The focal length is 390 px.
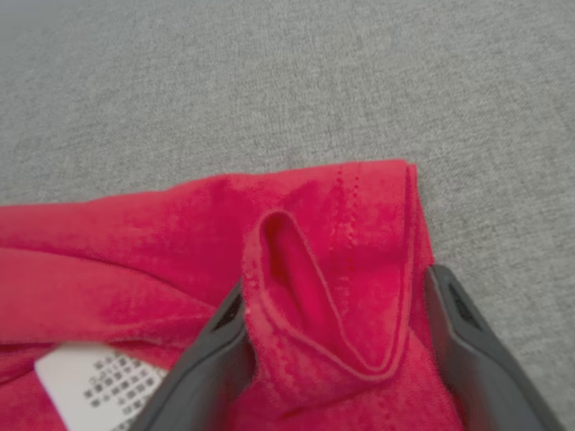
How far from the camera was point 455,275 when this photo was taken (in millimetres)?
87

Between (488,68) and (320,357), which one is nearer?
(320,357)

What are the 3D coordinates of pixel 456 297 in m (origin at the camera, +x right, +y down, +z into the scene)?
(0.038, 0.018, 0.082)

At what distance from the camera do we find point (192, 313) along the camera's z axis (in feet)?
0.316

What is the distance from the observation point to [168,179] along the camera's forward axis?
13.3 centimetres

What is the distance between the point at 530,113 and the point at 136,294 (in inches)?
4.72

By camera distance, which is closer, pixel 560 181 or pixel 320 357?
pixel 320 357

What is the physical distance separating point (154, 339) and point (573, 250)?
0.101 meters

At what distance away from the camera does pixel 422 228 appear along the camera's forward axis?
0.097 meters

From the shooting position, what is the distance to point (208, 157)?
0.133 metres

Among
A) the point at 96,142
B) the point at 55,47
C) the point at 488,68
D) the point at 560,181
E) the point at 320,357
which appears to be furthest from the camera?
the point at 55,47

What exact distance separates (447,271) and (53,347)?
0.314 feet

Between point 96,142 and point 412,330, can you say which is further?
point 96,142

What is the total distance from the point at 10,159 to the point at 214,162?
0.092m

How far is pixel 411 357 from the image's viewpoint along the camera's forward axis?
79 millimetres

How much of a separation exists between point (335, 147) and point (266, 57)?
2.38 inches

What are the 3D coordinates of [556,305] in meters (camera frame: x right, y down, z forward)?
(0.059, 0.020, 0.078)

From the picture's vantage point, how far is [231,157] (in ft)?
0.427

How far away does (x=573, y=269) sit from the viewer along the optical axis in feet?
0.265

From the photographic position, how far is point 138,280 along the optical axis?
0.102 metres

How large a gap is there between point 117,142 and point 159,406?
4.38 inches

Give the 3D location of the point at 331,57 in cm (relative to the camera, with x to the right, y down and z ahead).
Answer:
(1.7, -5.9, 14.8)

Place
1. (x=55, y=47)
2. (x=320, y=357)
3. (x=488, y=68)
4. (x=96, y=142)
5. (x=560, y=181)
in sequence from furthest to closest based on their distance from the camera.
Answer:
(x=55, y=47), (x=96, y=142), (x=488, y=68), (x=560, y=181), (x=320, y=357)
